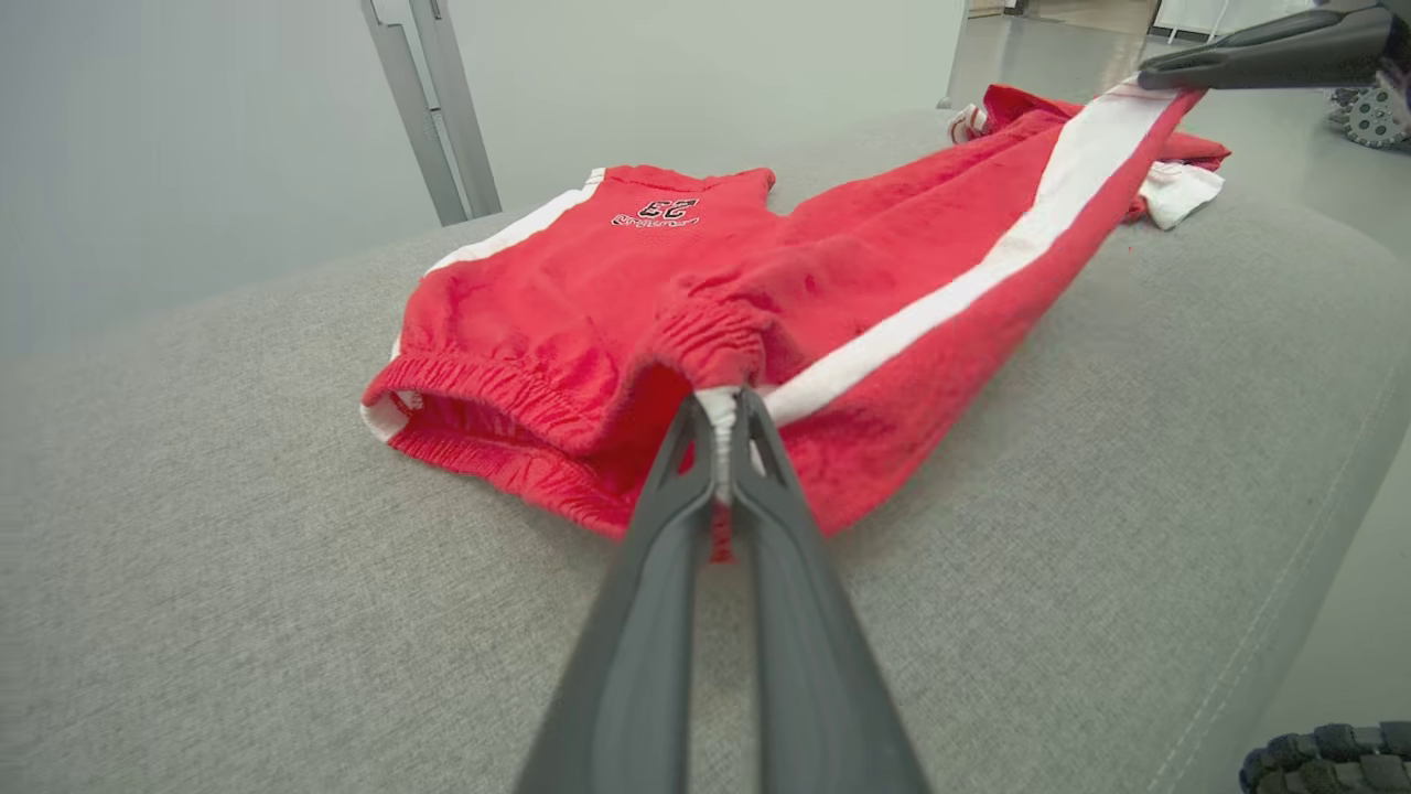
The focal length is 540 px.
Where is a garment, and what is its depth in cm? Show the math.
Pixel: (546, 345)
Opposite edges: (368, 424), (1075, 275)
Apparent size = √((1075 − 368)² + (424 − 275)²) = 723 px
Actual size ≈ 27.1 cm
Depth = focal length × actual size / apparent size = 540 × 27.1 / 723 = 20.2 cm
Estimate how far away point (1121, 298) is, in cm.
30.0
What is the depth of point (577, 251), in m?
0.317
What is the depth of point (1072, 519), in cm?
20.0
